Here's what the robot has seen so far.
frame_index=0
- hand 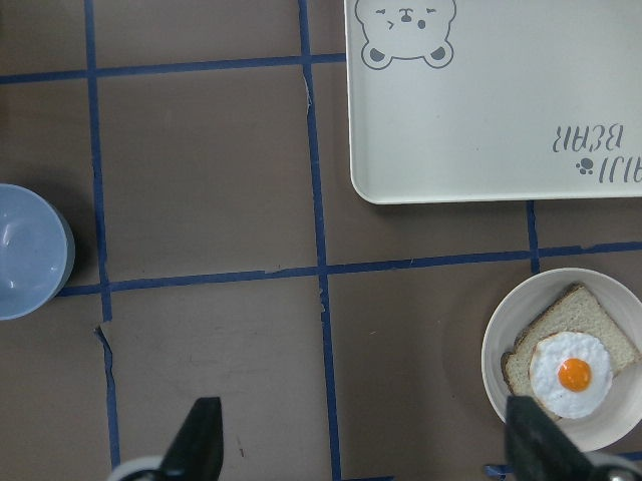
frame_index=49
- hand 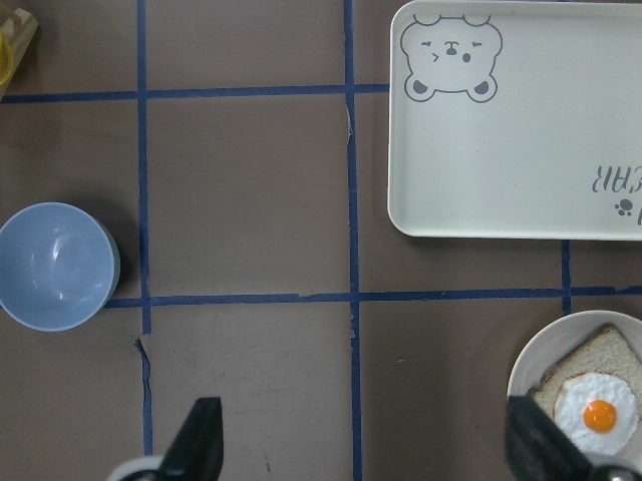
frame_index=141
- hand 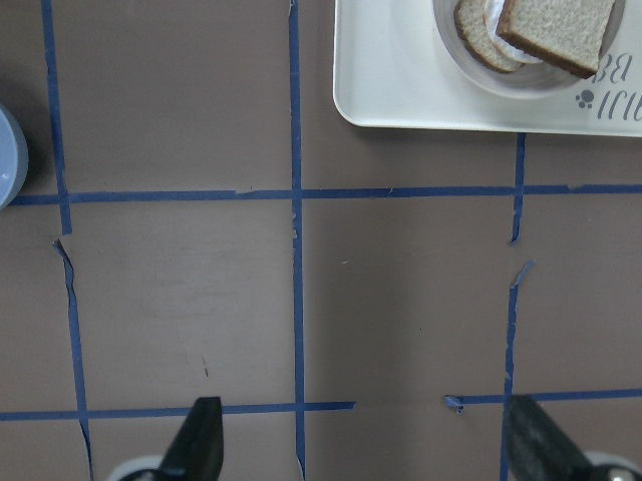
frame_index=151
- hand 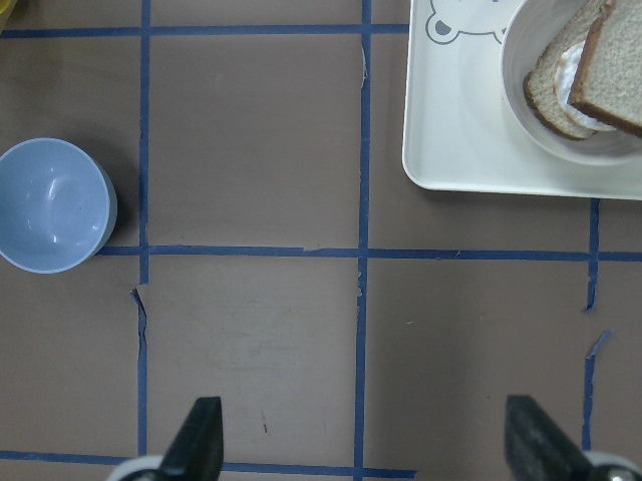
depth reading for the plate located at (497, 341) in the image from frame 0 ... 51.4 centimetres
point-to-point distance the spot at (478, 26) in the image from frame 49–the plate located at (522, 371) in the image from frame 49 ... 39.2 centimetres
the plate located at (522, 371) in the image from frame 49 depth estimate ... 51.5 centimetres
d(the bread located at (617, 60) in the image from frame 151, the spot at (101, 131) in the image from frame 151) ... 52.8 centimetres
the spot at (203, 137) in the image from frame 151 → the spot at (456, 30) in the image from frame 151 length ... 29.2 centimetres
